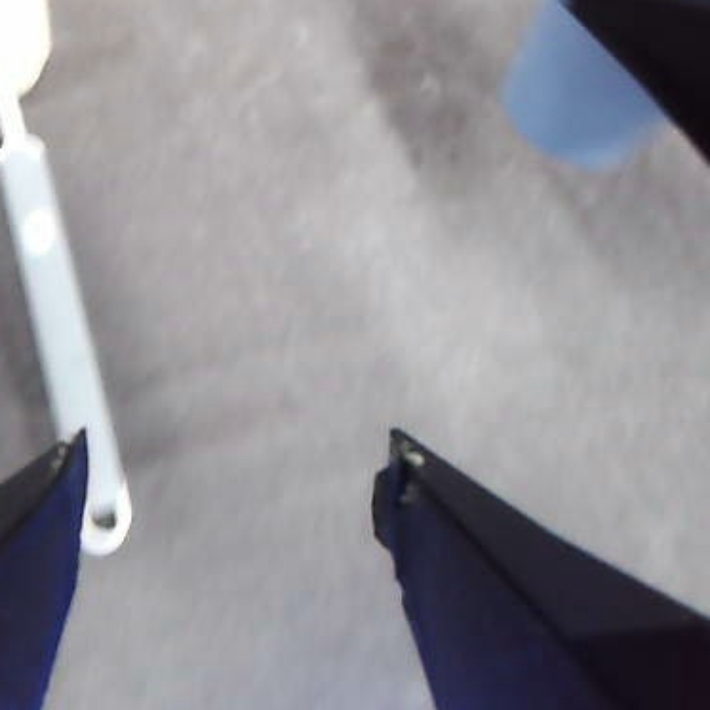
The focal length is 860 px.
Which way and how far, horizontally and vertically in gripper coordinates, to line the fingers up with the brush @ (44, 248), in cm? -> 7.5 cm left, then 3.2 cm down
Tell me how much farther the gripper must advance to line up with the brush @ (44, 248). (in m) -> roughly 0.206 m
